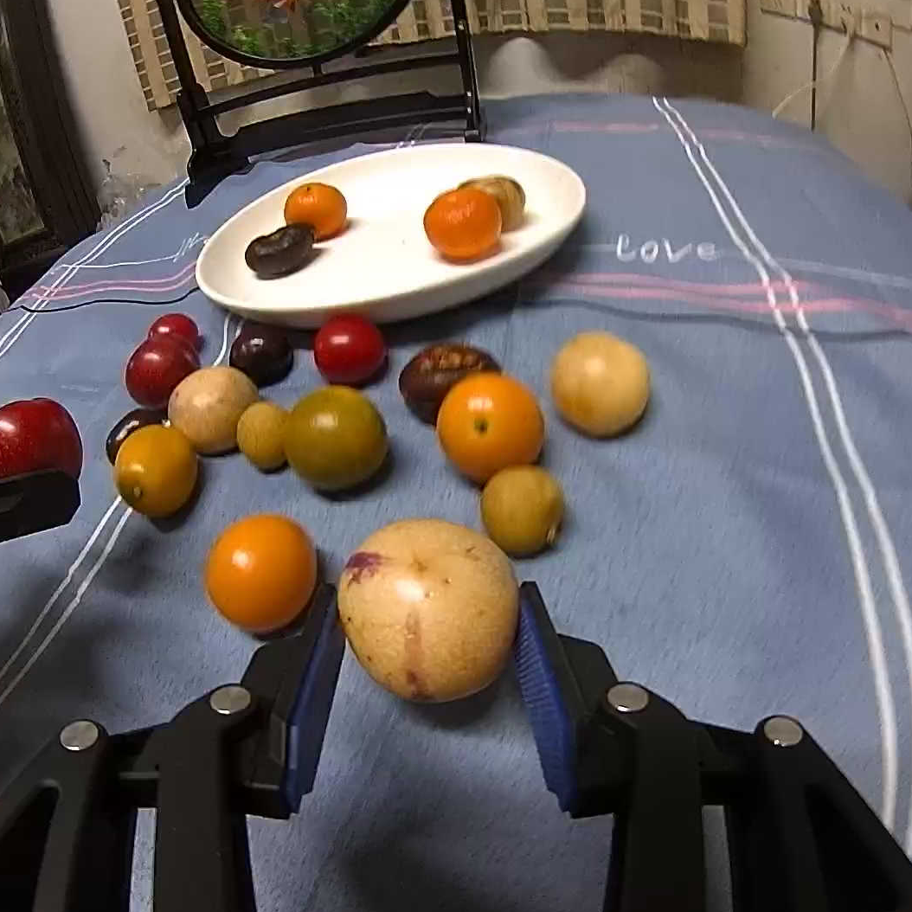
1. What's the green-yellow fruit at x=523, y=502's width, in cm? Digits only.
2.6
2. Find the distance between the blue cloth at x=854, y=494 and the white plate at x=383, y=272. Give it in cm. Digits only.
27.4
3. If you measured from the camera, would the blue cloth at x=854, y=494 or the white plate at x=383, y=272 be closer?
blue cloth
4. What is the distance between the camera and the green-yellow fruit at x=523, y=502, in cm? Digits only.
16.1
